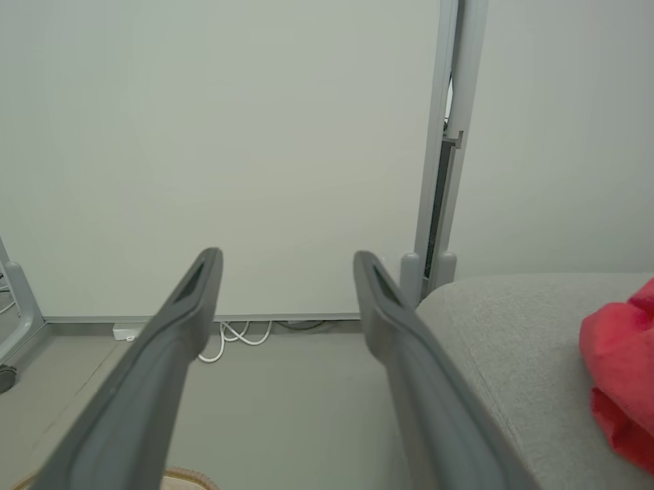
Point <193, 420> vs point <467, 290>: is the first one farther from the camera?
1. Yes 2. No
1. Yes
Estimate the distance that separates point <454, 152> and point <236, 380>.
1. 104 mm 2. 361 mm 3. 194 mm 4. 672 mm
4. 672 mm
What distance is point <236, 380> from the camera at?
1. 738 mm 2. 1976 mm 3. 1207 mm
1. 738 mm
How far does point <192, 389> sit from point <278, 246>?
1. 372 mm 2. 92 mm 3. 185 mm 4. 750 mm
1. 372 mm
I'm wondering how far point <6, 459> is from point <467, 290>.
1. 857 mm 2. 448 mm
1. 857 mm
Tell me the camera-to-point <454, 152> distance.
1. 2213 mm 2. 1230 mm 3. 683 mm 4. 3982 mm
3. 683 mm
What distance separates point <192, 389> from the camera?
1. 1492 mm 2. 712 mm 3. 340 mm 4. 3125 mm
2. 712 mm
